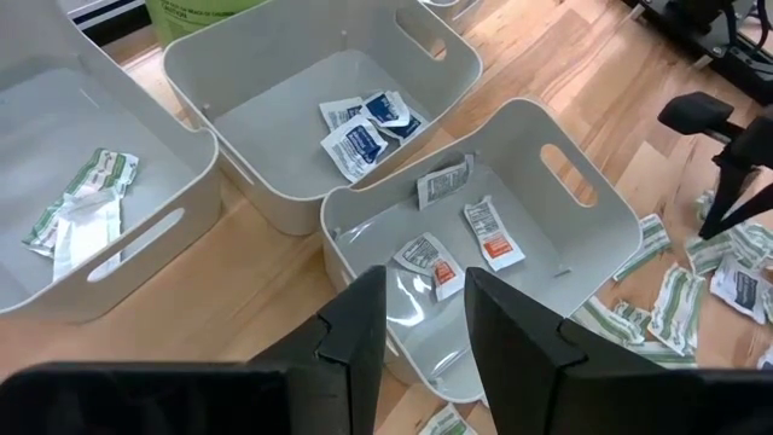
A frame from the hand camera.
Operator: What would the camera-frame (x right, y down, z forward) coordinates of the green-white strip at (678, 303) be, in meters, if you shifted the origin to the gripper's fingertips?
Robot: (0.248, 0.056, 0.236)
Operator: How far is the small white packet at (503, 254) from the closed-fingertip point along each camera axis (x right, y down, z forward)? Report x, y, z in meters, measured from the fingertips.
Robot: (0.083, 0.009, 0.211)
